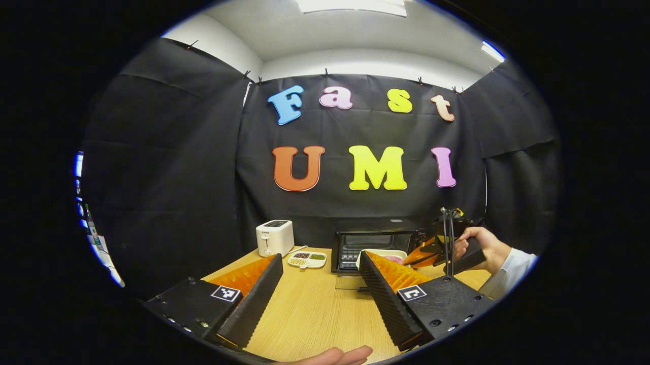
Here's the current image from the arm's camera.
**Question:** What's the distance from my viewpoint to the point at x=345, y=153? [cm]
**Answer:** 91.7 centimeters

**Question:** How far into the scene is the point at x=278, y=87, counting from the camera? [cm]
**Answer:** 96.9 centimeters

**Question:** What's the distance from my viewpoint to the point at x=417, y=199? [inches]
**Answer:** 32.7 inches

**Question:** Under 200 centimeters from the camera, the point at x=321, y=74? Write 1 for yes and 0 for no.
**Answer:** 1

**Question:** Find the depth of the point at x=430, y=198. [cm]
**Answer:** 81.8 centimeters

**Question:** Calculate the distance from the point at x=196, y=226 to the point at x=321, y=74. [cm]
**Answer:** 138.3 centimeters

